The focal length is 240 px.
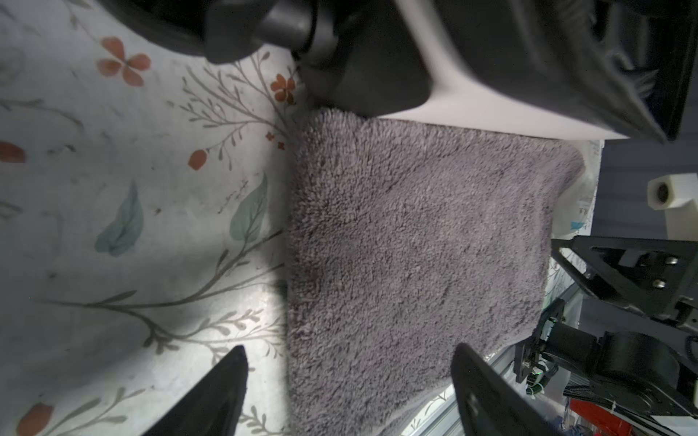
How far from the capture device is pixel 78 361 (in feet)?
0.290

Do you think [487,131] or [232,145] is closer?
[232,145]

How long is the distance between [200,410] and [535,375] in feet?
1.832

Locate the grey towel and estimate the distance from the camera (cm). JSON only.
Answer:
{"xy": [415, 245], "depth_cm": 14.7}

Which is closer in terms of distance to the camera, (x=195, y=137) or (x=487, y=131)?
(x=195, y=137)

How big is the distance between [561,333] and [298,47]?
51.9 centimetres

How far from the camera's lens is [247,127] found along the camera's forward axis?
11.1 cm

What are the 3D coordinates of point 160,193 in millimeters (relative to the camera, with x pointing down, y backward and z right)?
(-9, -96, -75)

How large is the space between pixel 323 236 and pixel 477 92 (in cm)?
8.0

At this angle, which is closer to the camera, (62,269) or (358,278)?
(62,269)

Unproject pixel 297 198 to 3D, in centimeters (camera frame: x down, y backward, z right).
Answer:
(-0.8, -11.0, -2.3)

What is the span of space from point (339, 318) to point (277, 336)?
0.037 m

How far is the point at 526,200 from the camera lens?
0.218 metres

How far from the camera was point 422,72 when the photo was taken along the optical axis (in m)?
0.077

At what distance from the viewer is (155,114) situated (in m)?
0.092

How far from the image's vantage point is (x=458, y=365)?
89mm

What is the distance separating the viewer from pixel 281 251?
0.129m

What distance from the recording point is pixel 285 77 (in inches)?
4.64
